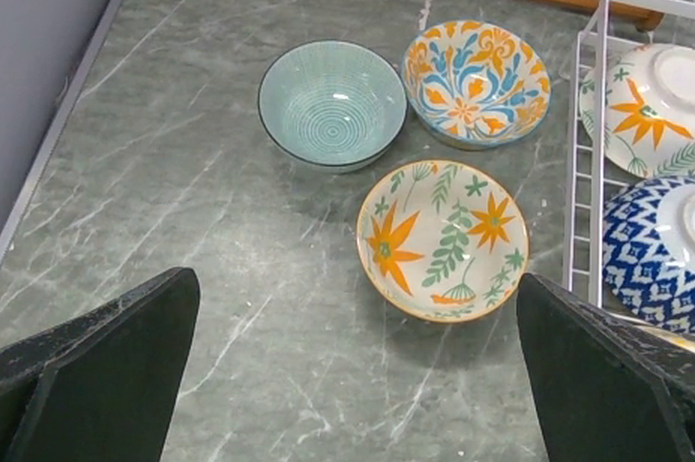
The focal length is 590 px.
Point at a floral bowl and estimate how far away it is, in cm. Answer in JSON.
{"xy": [440, 234], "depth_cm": 45.7}
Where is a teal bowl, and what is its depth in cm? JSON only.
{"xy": [329, 96], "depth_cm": 47.5}
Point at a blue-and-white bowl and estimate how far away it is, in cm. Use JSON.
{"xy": [683, 251], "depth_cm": 37.2}
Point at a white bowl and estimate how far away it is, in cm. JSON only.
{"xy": [667, 92], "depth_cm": 42.0}
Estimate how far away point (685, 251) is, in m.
0.372
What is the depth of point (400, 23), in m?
0.554
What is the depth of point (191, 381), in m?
0.407
